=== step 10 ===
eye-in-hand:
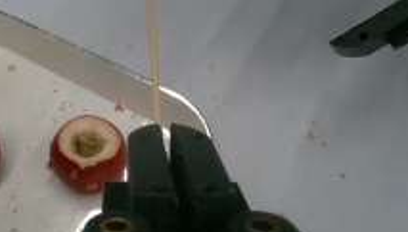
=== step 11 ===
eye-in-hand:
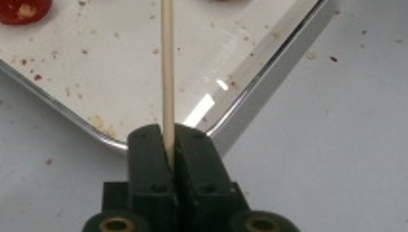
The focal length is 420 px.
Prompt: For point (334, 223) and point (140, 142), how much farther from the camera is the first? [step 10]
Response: about 9.4 cm

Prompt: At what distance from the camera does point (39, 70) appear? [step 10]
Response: about 19.7 cm

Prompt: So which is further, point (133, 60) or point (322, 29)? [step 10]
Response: point (322, 29)

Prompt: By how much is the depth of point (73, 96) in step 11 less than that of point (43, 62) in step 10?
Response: 4.6 cm

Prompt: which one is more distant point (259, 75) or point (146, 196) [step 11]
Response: point (259, 75)

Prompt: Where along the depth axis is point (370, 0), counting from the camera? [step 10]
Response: about 28.3 cm

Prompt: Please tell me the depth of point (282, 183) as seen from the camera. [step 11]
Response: about 15.3 cm

